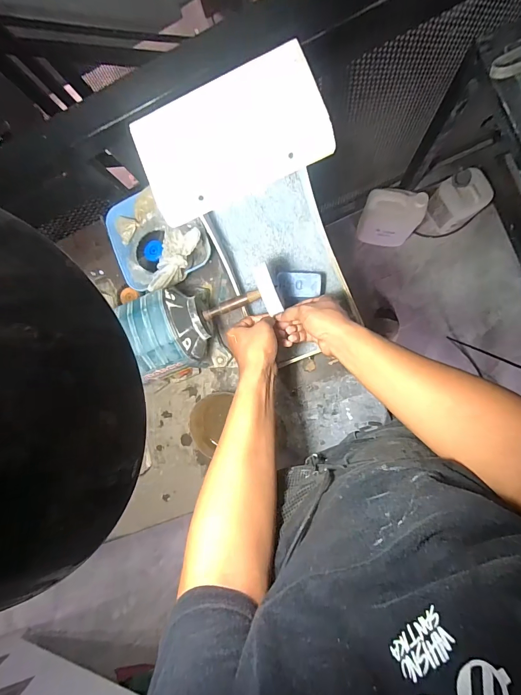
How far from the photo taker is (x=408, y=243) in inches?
51.08

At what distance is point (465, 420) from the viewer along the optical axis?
0.348 meters

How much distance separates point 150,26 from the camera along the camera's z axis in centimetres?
174.8

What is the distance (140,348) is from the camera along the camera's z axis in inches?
20.25

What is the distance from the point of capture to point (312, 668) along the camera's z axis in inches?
8.71

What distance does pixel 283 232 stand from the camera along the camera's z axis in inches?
25.77

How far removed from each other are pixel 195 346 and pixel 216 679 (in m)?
0.388

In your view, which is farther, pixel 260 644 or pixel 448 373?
pixel 448 373

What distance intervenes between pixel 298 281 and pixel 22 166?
215.4 cm

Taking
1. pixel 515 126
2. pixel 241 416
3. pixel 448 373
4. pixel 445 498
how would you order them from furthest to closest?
pixel 515 126
pixel 241 416
pixel 448 373
pixel 445 498

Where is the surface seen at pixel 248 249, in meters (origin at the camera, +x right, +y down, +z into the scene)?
(-0.024, -0.187, 0.660)

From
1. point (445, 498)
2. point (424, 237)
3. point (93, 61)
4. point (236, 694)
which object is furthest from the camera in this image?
point (93, 61)

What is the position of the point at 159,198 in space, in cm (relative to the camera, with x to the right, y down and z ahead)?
(-10.4, -15.4, 35.7)

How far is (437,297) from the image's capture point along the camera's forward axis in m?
1.306

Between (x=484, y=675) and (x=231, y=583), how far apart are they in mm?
214

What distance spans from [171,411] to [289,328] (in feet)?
1.021

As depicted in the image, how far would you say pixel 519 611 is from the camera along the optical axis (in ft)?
0.633

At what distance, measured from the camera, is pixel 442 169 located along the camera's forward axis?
1.148 meters

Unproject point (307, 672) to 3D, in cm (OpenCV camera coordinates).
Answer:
(3.0, 20.6, 21.9)

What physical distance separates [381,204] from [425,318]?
0.475 metres

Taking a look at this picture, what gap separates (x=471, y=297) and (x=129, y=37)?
2045 mm

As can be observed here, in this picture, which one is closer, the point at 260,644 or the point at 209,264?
the point at 260,644

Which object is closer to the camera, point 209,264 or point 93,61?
point 209,264
